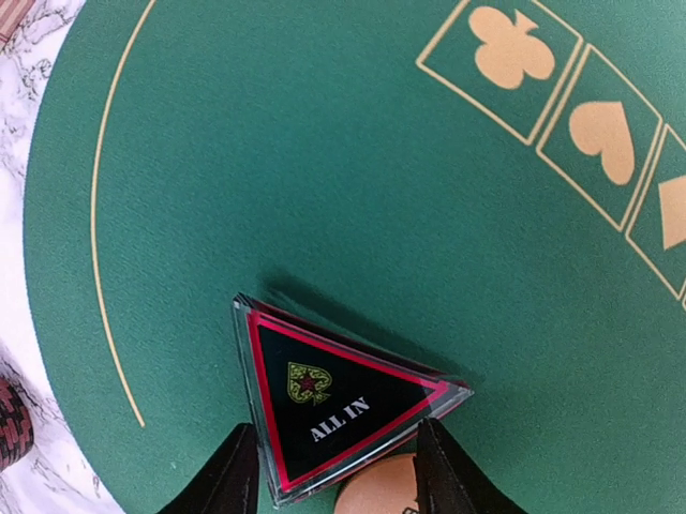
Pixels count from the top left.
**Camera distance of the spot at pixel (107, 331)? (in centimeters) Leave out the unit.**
10.3

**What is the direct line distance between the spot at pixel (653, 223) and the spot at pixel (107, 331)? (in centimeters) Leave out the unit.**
19.2

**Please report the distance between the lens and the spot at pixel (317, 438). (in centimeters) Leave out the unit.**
9.0

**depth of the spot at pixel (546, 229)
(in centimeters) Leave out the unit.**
9.9

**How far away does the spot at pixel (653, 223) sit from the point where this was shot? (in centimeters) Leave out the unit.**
9.8

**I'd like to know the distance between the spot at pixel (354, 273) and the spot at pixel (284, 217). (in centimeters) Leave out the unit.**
2.5

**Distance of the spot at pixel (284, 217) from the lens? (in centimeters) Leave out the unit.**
10.1

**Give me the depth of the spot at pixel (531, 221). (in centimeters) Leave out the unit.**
9.9

